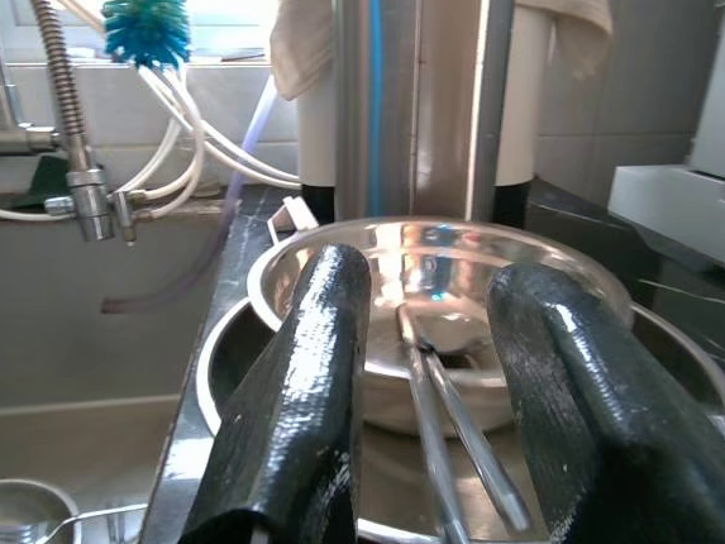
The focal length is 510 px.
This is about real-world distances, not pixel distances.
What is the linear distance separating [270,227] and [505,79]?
0.20 meters

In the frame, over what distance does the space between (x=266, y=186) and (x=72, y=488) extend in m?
0.33

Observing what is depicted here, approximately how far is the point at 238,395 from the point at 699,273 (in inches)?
14.64

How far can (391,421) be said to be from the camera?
6.93 inches

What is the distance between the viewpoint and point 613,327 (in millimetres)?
69

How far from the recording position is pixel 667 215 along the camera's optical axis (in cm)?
45.8

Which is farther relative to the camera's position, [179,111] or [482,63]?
[179,111]

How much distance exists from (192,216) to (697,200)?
0.45 m

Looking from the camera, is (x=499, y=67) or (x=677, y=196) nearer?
(x=499, y=67)

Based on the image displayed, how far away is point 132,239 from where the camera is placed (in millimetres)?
389

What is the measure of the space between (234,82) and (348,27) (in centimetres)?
22.6

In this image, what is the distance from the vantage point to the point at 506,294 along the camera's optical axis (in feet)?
0.29

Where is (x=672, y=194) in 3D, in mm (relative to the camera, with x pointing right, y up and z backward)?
(279, 71, -454)

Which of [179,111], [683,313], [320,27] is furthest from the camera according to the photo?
[179,111]

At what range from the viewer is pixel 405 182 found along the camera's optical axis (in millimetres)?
320

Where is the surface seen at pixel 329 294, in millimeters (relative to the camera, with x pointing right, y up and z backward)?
(-5, -3, -78)

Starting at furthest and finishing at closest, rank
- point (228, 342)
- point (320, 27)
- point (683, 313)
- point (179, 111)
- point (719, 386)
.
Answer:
point (179, 111) → point (320, 27) → point (683, 313) → point (228, 342) → point (719, 386)

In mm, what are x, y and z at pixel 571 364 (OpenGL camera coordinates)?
(27, -12, -66)

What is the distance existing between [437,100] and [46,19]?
27.4 cm

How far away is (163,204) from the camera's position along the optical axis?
15.66 inches

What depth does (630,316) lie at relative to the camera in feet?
0.61

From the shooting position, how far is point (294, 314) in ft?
0.24
